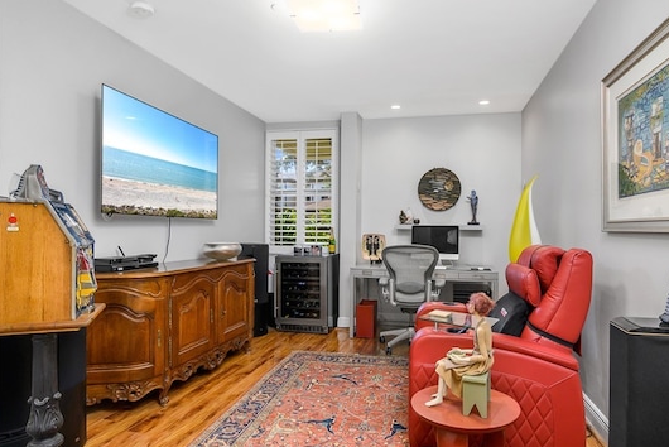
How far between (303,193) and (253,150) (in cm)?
80

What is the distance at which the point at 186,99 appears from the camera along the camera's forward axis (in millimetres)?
3680

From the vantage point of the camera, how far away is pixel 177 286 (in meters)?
2.75

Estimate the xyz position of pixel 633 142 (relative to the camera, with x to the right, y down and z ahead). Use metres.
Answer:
(1.43, -0.39, 1.79)

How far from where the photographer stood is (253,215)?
16.2 ft

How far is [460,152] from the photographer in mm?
4639

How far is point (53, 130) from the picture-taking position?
250 cm

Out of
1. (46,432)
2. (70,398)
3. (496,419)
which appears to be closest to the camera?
(496,419)

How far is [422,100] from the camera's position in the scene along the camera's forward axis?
13.5 feet

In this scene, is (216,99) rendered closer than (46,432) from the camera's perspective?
No

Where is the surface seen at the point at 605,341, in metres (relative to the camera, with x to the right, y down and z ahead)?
(1.52, 0.66, 2.11)

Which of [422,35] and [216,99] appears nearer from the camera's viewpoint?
[422,35]

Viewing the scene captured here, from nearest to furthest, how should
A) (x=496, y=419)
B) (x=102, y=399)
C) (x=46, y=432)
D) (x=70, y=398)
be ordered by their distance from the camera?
(x=496, y=419) < (x=46, y=432) < (x=70, y=398) < (x=102, y=399)

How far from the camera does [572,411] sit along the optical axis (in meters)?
1.72

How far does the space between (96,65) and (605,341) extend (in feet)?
11.9

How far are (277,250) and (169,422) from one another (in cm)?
288

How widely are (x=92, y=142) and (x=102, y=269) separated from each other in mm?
890

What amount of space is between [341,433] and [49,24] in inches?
115

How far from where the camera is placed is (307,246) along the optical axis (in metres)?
4.80

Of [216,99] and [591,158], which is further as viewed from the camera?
[216,99]

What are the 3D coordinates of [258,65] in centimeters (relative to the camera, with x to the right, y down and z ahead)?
(-63, -132, 335)

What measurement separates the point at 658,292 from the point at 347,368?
2301mm

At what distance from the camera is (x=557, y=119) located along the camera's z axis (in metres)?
3.01
